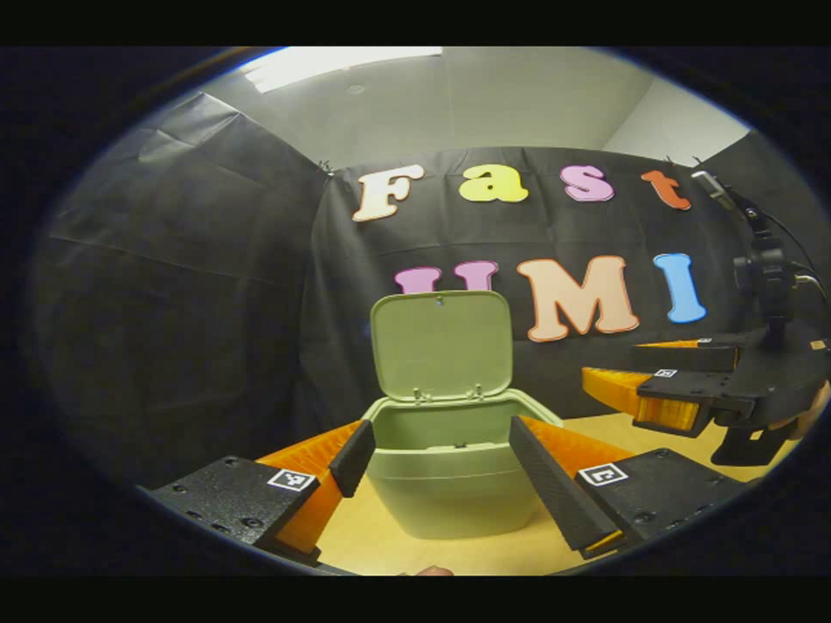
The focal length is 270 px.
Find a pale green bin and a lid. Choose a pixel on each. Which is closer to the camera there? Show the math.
Pale green bin: at (458, 494), depth ≈ 21.9 cm
Lid: at (442, 347), depth ≈ 39.1 cm
Compare the depths: 21.9 < 39.1
Answer: pale green bin
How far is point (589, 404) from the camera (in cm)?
74.2
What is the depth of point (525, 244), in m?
0.809
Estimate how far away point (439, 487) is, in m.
0.219
